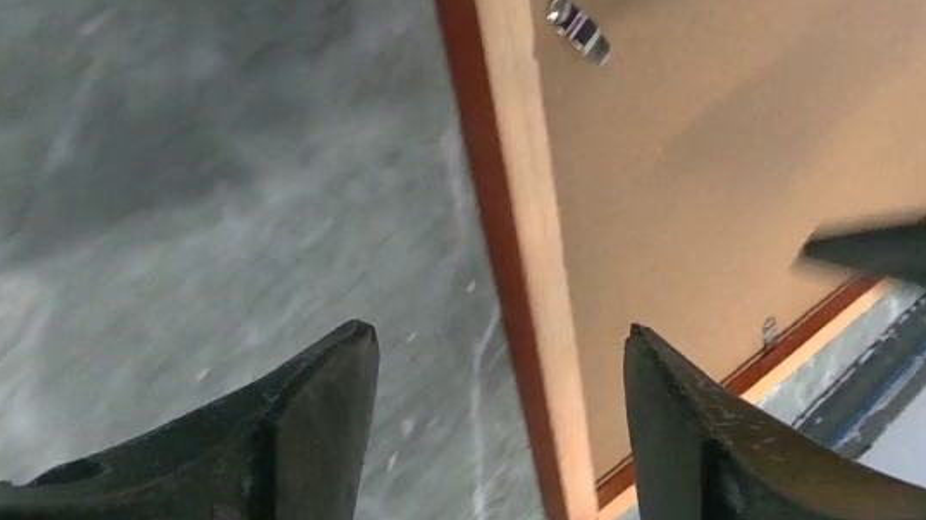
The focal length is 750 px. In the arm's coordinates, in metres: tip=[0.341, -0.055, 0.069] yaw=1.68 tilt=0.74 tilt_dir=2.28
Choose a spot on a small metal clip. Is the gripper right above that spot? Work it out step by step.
Small metal clip: pixel (568, 16)
Going straight down, the gripper lands at: (366, 229)
Offset right in the image ≈ 0.058 m
Offset up in the image ≈ 0.048 m
Image right, in the arm's axes = (cos(yaw), sin(yaw)) = (cos(1.68), sin(1.68)) = (-0.109, 0.994)
Image up, in the arm's axes = (-sin(yaw), cos(yaw)) = (-0.994, -0.109)
Move = offset right × image right + offset up × image up = 0.058 × (-0.109, 0.994) + 0.048 × (-0.994, -0.109) = (-0.054, 0.052) m
New position = tip + move = (0.341, -0.055) + (-0.054, 0.052) = (0.287, -0.003) m
Distance to move = √((-0.054)² + 0.052²) = 0.075 m
Lined up (within 0.02 m)? 0.075 ≥ 0.02, so no
